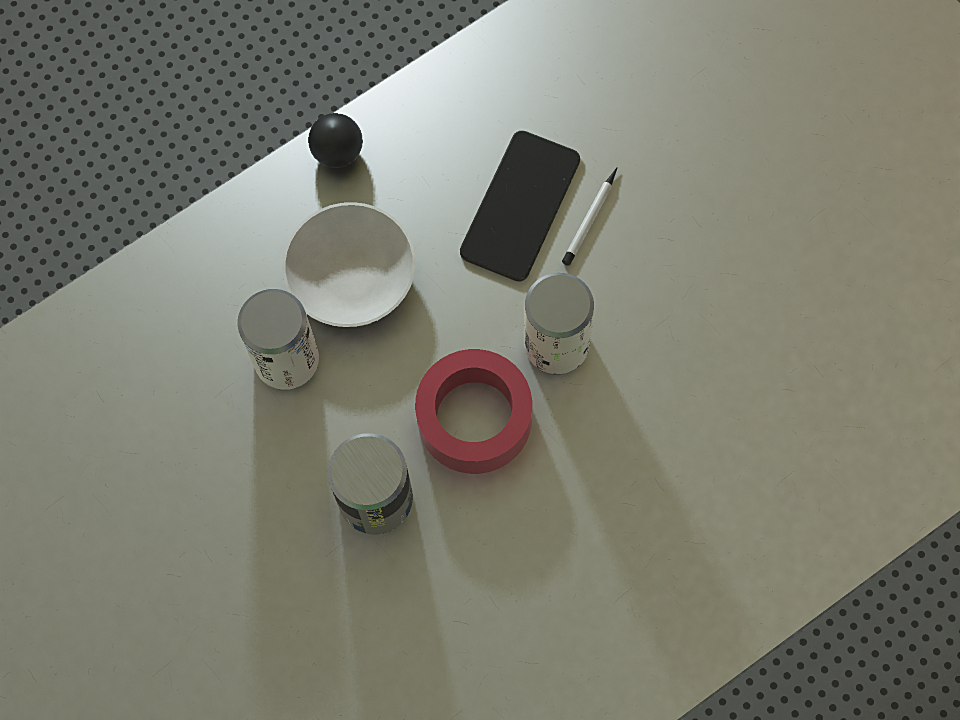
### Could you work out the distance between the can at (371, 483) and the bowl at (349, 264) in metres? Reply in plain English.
The direct distance between the can at (371, 483) and the bowl at (349, 264) works out to 0.28 m.

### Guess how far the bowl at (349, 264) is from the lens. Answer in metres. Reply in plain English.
The camera is separated from the bowl at (349, 264) by 1.87 m.

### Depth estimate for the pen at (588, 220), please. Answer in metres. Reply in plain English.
From the viewpoint of this photo, the pen at (588, 220) is 1.87 m away.

